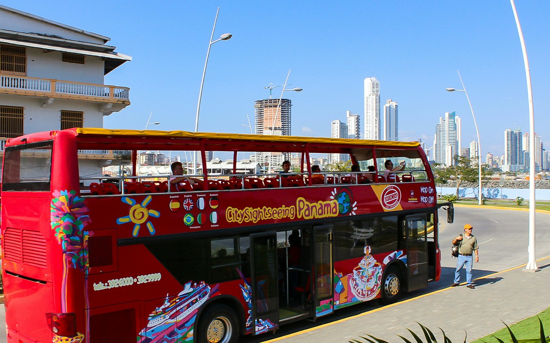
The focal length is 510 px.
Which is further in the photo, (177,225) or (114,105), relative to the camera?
(114,105)

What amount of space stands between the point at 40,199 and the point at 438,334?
7069mm

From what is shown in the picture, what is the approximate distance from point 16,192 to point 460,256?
10366 mm

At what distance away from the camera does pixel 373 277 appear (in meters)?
11.5

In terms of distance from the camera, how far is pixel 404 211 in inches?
482

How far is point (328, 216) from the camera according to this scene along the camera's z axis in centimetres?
1045

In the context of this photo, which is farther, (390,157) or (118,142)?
(390,157)

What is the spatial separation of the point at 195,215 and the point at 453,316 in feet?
19.1

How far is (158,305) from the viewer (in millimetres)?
7695

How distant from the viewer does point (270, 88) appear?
3666 centimetres

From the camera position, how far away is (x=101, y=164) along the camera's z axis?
32201 mm

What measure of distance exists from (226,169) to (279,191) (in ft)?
5.54

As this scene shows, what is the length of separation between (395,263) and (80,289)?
7657 mm

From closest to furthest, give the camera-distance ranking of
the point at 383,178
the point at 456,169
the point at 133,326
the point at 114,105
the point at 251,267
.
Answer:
the point at 133,326, the point at 251,267, the point at 383,178, the point at 114,105, the point at 456,169

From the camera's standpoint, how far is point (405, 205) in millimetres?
12294

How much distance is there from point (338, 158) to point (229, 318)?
30.9 feet

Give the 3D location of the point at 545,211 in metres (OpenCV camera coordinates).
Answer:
(22.30, 3.28, 41.63)

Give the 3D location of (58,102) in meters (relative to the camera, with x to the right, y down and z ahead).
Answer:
(-12.91, -4.15, 30.83)

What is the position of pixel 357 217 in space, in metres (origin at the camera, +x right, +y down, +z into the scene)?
(1.78, 1.00, 11.00)

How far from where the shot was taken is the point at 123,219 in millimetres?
7352

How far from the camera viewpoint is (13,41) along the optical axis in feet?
95.2

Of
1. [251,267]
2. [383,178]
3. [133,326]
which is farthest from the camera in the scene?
[383,178]
